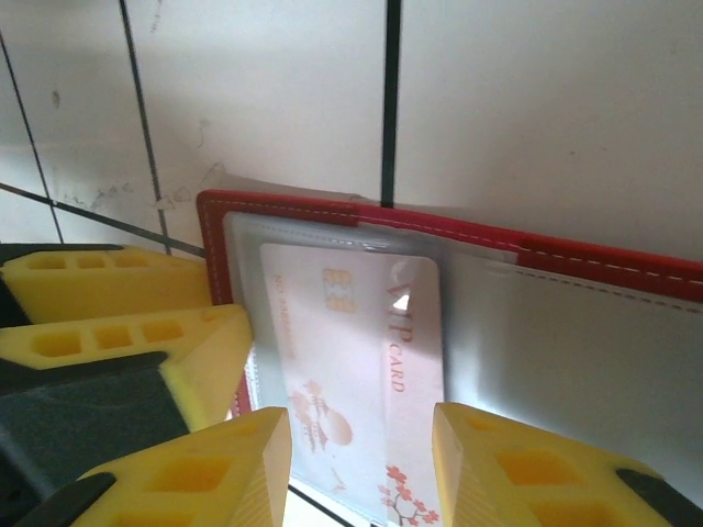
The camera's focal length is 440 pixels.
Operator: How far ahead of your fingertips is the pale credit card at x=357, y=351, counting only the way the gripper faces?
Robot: 3 centimeters.
